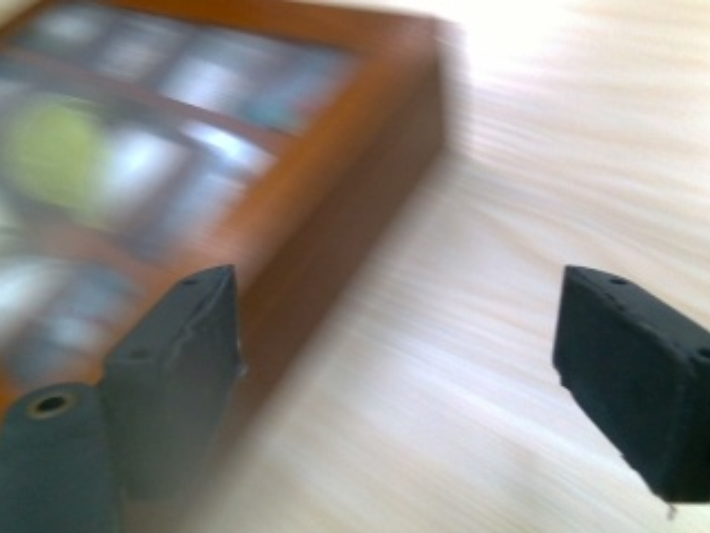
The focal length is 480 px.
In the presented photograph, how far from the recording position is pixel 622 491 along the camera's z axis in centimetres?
13.8

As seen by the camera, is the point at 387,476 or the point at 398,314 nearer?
the point at 387,476

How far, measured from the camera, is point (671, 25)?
0.781 feet

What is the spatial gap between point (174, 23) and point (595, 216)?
0.22m

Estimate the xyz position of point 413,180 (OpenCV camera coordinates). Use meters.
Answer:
(0.024, -0.034, 0.193)

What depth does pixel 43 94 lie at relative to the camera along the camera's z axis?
23.0 cm

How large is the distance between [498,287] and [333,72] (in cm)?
10.2

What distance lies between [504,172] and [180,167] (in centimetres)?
13.4

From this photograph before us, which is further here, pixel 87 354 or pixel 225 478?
pixel 225 478

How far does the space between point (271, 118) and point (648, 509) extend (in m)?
0.17

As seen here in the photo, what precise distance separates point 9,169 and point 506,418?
0.730 ft

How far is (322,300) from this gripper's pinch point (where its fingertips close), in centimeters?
6.0

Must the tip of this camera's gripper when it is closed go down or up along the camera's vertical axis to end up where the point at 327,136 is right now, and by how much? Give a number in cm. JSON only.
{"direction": "up", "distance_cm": 4.7}

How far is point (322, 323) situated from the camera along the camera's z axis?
175 millimetres

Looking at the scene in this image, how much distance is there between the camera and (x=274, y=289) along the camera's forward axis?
147 mm

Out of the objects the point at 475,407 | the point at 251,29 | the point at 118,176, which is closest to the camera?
the point at 475,407

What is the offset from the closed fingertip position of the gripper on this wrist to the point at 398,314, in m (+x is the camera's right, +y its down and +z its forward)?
(0.008, 0.012, 0.072)

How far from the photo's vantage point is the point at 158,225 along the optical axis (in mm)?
162

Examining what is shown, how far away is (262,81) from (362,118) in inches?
2.36

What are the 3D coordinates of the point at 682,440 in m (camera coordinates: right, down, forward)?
(0.047, 0.025, 0.069)

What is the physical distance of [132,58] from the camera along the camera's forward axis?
0.753 ft

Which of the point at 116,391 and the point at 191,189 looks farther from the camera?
the point at 191,189

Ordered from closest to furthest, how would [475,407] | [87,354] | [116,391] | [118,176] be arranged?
1. [116,391]
2. [87,354]
3. [475,407]
4. [118,176]

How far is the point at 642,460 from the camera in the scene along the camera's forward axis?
7.6cm

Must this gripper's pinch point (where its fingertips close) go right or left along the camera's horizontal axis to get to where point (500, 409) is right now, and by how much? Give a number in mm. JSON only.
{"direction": "right", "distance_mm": 39}

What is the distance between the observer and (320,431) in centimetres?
16.7

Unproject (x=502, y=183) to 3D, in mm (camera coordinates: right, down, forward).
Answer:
(64, -36, 208)
